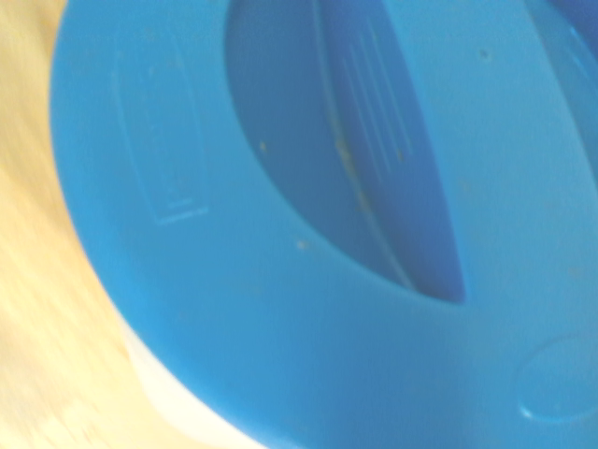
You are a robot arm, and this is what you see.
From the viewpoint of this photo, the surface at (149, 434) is 0.41 metres away.
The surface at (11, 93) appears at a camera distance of 0.31 metres.
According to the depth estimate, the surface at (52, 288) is 0.35 metres from the camera.
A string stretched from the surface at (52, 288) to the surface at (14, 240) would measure 0.04 metres.
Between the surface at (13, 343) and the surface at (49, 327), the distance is 0.02 metres.
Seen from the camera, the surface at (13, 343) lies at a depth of 0.35 metres.
